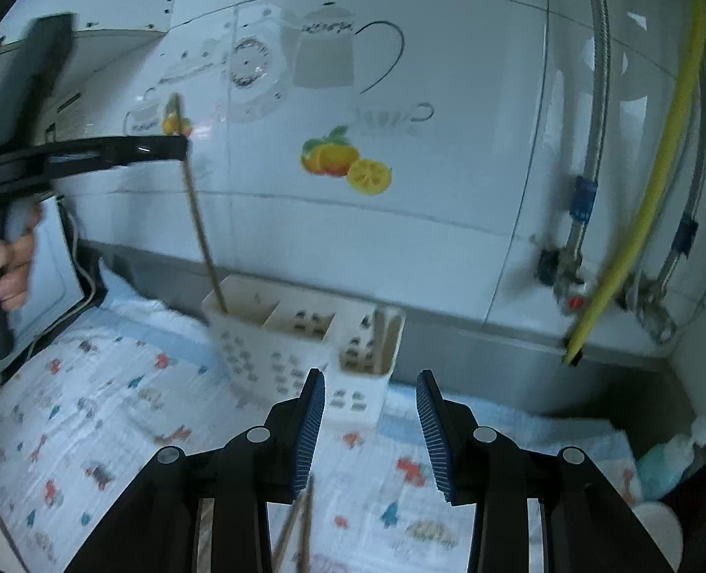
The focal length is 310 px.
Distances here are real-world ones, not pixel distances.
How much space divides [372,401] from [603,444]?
0.946ft

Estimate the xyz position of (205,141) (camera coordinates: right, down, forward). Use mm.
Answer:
(-186, -183, 323)

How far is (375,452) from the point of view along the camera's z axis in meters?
0.30

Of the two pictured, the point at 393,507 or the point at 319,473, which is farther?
the point at 319,473

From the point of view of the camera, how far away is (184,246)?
16.38 inches

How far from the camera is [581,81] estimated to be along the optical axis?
18.0 cm

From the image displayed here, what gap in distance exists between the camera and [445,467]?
7.1cm

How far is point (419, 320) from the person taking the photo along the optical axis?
1.114ft

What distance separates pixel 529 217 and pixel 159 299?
560 mm

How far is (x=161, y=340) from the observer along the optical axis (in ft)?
1.38

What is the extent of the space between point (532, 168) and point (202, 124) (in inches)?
14.83

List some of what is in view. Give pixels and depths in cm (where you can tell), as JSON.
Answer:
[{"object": "wooden utensil", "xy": [304, 547], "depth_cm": 20.2}, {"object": "patterned cloth", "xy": [94, 411]}, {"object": "white utensil caddy", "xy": [299, 351], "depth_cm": 26.1}, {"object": "yellow hose", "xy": [652, 206]}]

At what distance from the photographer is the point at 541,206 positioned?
255 mm

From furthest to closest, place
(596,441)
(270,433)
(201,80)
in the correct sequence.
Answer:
(201,80) > (596,441) > (270,433)

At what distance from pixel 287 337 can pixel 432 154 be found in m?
0.21

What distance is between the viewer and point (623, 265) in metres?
0.23

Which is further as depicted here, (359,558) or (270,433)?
(359,558)

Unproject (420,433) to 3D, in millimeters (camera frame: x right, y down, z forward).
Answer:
(78, 173, 326)
